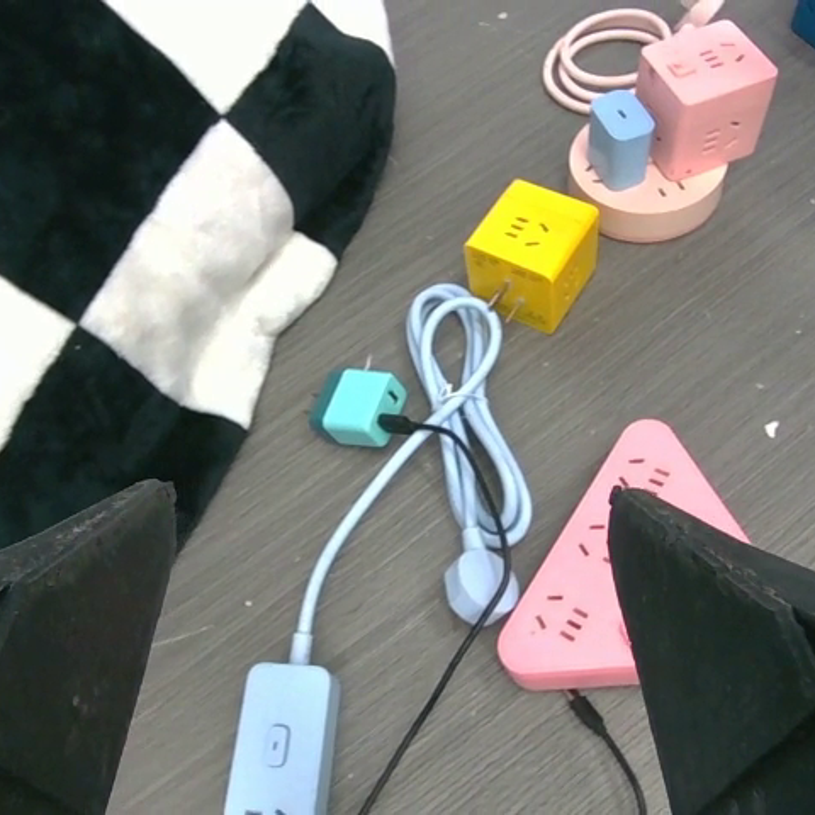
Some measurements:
Q: If the robot picked up the teal adapter, would it need to carry it left or right to reach the yellow cube socket at column 530, row 253?
A: Right.
Q: Direction check: does moving the pink cube socket at column 705, row 72 to the pink triangular power strip mean going left or right in the image?
A: Left.
Q: Against the pink triangular power strip, is the pink cube socket at column 705, row 72 down or up in the picture?
A: Up.
Q: Is the yellow cube socket at column 530, row 253 less wide than 180 mm?
A: Yes.
Q: In the frame, is the teal adapter to the right or to the left of the light blue plug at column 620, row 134?
A: Left.
Q: Does the light blue plug come in wider than 22 mm?
A: Yes.
